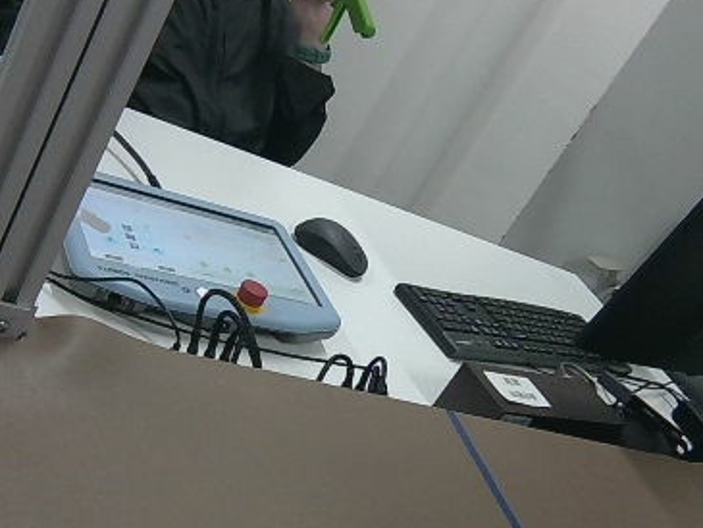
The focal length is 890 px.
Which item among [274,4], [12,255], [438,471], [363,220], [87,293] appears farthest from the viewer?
[274,4]

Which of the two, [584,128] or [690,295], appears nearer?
[690,295]

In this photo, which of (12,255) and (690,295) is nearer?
(12,255)

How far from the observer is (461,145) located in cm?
259.2

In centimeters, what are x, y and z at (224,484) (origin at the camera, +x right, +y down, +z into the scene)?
(-7.7, 13.4, 53.7)

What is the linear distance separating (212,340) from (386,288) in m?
0.48

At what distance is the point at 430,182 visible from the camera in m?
2.66

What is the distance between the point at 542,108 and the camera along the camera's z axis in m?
2.40

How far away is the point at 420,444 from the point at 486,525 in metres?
0.08

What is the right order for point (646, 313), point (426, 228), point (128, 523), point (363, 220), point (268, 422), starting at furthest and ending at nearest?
1. point (426, 228)
2. point (363, 220)
3. point (646, 313)
4. point (268, 422)
5. point (128, 523)

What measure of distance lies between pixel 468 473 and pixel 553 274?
101.9 centimetres

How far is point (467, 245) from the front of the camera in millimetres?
1539

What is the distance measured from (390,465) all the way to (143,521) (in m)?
0.22

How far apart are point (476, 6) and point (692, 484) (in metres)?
1.94

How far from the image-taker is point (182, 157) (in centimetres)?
122.2

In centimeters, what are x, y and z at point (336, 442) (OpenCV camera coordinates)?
(-1.1, 12.8, 63.7)

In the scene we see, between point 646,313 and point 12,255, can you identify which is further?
point 646,313

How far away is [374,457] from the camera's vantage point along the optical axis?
0.65 m

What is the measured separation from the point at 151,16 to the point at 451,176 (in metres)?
2.18

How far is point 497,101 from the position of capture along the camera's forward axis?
8.251 ft

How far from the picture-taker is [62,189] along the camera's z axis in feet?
1.65

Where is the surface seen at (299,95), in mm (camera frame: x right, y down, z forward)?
(-94, -306, 1648)

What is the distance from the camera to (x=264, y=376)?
0.66 m
